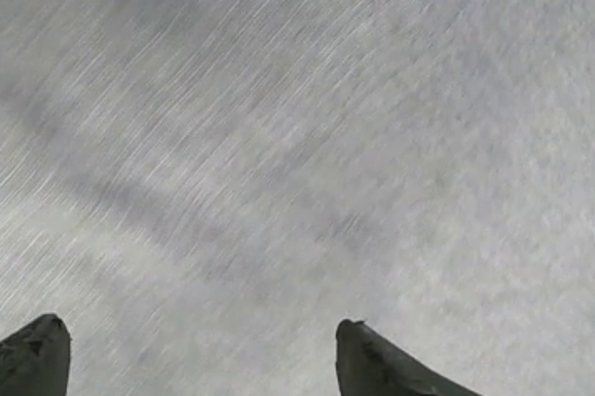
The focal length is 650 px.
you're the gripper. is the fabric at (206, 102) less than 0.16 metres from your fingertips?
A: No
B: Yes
B
